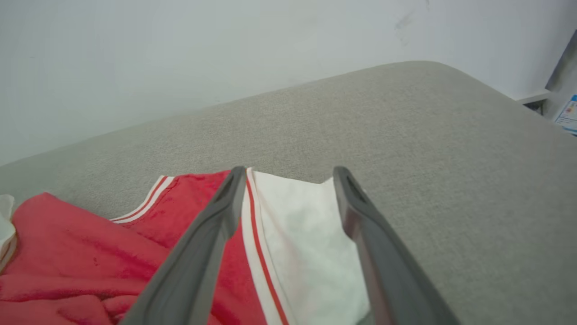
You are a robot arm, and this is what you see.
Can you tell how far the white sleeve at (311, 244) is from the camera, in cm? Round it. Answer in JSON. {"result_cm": 16}
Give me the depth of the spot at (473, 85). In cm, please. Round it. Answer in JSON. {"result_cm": 30}
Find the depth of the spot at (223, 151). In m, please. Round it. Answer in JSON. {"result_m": 0.27}
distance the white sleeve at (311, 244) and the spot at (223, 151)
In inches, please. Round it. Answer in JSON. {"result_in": 7}
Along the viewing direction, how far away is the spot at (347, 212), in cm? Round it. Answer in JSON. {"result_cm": 8}
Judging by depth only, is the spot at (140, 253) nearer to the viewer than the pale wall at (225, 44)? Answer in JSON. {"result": true}
